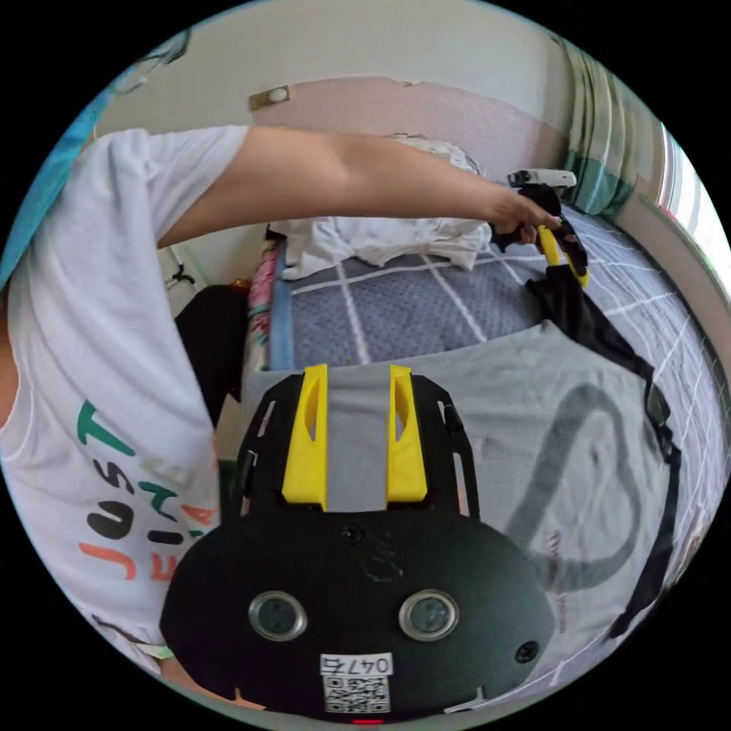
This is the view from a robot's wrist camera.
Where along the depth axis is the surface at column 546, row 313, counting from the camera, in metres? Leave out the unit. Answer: 0.315
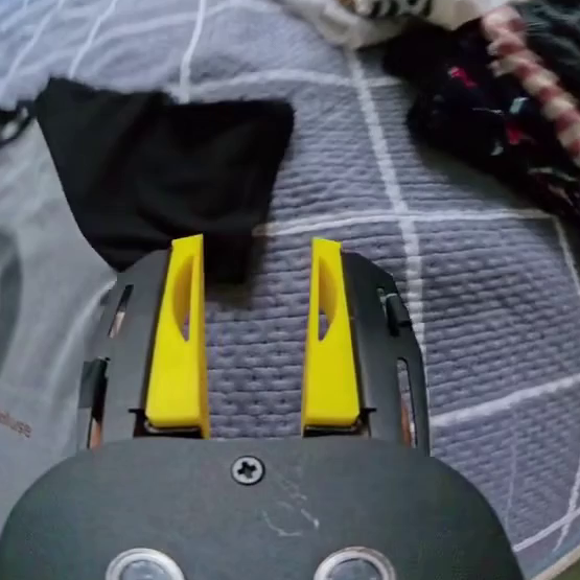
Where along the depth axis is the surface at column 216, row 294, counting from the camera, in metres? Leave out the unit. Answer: 0.216
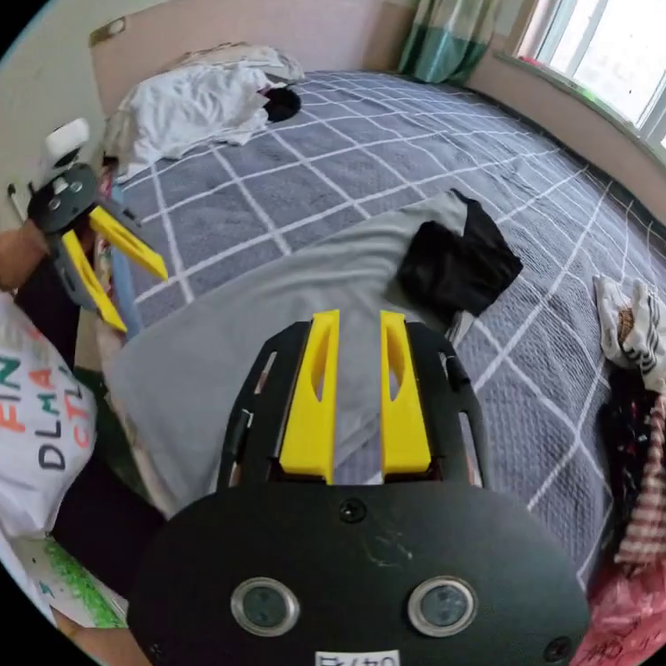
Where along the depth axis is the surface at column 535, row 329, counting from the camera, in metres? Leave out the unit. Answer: 0.331
